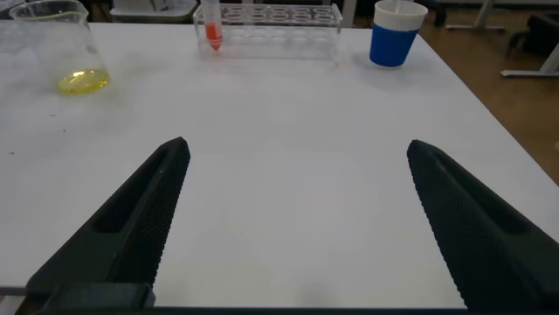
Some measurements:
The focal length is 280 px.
- Please tell me the depth of pixel (191,118) as seen from the camera.
- From the lens, pixel (191,118) is about 38 centimeters away.
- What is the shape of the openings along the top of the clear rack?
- The openings are round.
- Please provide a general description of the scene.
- A white table is viewed from between two dark gripper fingers. Towards its far side are a clear beaker holding yellow liquid, a clear rack with a tube containing something red, and a blue and white cup. A brown floor and parts of other furniture are visible in the background.
- How far apart are the rack at (279,17) and the cup at (395,32) in real space, point to point?
- Straight-line distance, the rack at (279,17) to the cup at (395,32): 19 centimeters.
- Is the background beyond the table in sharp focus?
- No, the background beyond the table appears somewhat blurred.
- Give me the depth of the cup at (395,32).
- Looking through the camera, the cup at (395,32) is about 44 centimeters away.
- Quick sanity check: the rack at (279,17) more than 20 centimeters out from the camera?
- Yes
